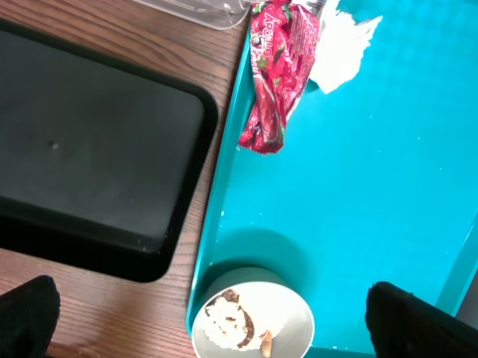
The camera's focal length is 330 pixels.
(1) The crumpled red wrapper — how much sideways and how much up or down to line up? (in inches) Reply in plain English.
Solution: Translate 1.9 in right and 1.1 in up.
(2) I'd like the distance from the camera to the crumpled red wrapper. (in inches) Reply in plain English.
Solution: The camera is 10.6 in from the crumpled red wrapper.
